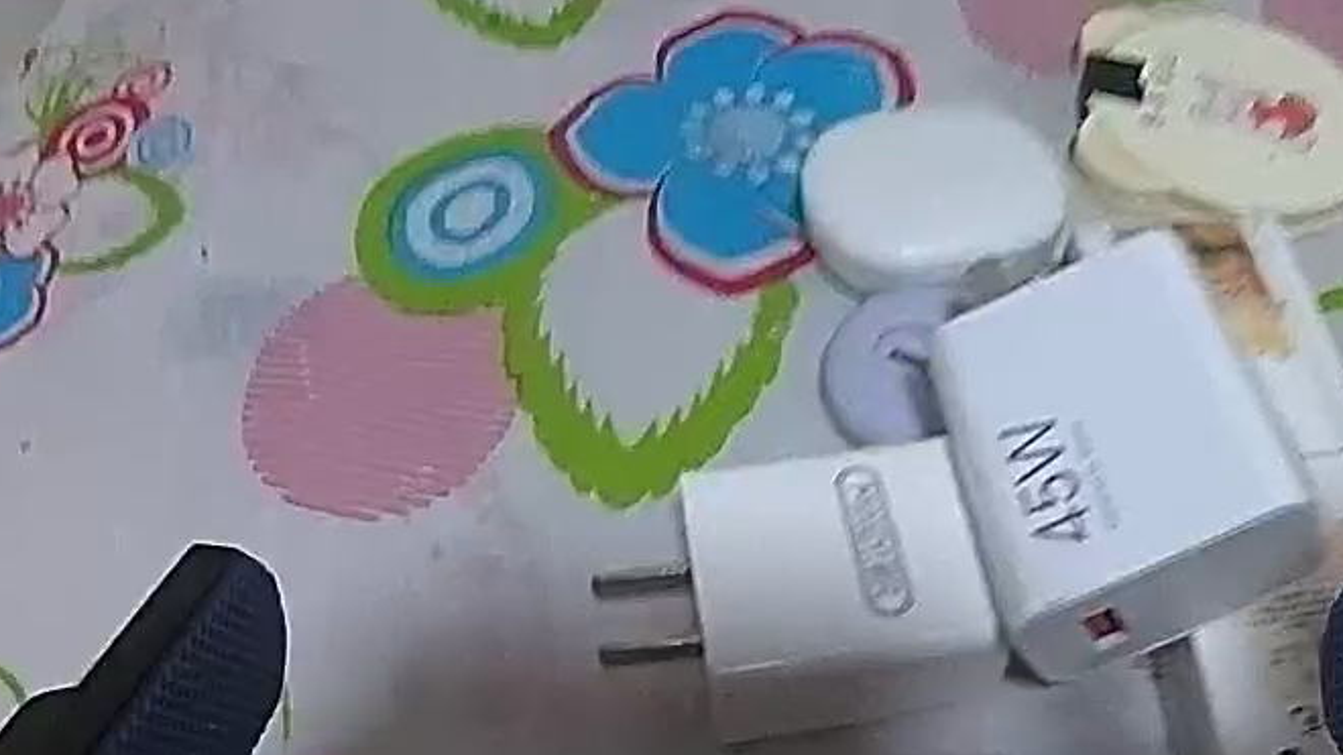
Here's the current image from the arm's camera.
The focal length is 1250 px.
Is the white box near (1138, 499) thinner than 2 centimetres in width? no
Right or left: which way would the white box near (1138, 499) need to move to be horizontally centred in the frame? left
